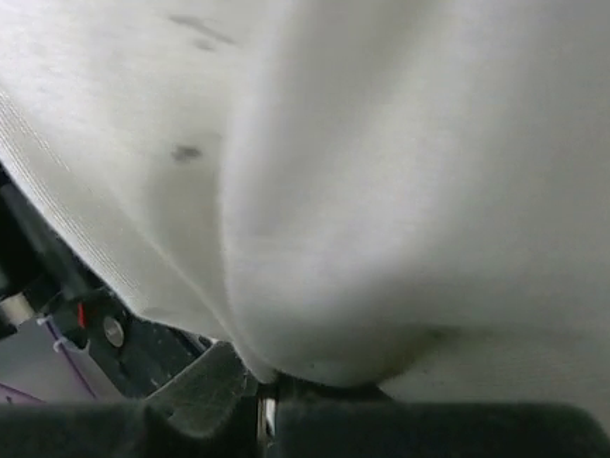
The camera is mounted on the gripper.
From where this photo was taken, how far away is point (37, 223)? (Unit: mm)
About 188 millimetres.

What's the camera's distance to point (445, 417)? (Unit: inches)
1.3 inches or so.

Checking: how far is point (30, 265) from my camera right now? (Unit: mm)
The camera is 190 millimetres from point (30, 265).

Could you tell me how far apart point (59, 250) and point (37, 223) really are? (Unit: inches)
Around 0.5 inches, point to point.

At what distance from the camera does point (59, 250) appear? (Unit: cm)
That's 19.2 centimetres.

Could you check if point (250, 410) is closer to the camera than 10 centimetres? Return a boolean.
True

